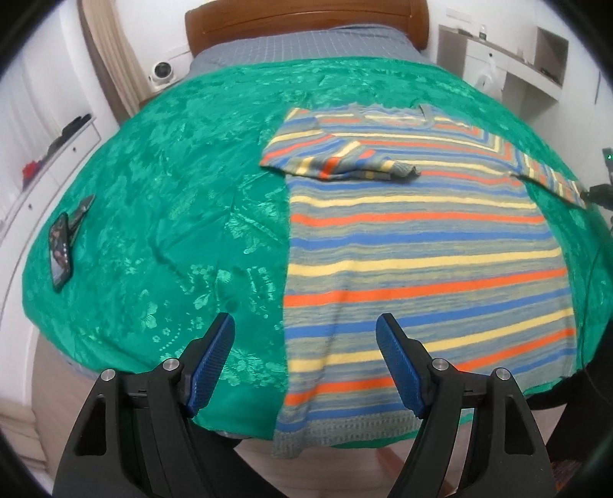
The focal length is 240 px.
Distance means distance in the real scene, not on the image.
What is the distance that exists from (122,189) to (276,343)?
42.3 cm

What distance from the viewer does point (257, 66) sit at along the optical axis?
814 millimetres

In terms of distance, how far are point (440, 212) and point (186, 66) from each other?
7.636ft

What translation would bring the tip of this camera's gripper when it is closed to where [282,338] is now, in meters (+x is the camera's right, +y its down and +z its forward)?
(-0.016, 0.034, 0.052)

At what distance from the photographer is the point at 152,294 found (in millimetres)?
216

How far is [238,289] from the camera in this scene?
21.0cm

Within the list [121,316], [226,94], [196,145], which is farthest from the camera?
[226,94]

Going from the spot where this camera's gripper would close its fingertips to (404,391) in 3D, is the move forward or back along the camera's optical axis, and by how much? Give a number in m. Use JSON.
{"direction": "back", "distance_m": 0.059}

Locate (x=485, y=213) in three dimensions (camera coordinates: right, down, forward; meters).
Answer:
(0.231, -0.050, 0.229)

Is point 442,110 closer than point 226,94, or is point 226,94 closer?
point 442,110

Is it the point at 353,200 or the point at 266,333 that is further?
the point at 353,200

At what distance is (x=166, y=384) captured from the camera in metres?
0.060

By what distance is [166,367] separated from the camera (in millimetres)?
69

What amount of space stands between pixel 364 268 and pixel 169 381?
179 millimetres

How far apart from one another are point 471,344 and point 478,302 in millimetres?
42

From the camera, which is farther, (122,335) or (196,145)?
(196,145)

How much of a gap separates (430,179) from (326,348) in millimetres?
248

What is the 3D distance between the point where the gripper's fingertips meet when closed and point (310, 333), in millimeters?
58

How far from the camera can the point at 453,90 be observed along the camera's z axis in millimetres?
506

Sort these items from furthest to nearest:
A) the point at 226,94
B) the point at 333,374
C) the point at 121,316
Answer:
1. the point at 226,94
2. the point at 121,316
3. the point at 333,374

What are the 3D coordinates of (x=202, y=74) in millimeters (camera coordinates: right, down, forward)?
(-545, -973, 926)

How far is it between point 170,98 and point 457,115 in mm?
1058

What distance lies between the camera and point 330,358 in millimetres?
170

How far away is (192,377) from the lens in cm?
6.6

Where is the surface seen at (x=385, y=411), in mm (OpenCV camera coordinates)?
(63, 120, 143)

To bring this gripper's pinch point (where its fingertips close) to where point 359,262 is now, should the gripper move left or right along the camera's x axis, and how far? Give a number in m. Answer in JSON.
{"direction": "right", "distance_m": 0.052}

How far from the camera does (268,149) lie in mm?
305
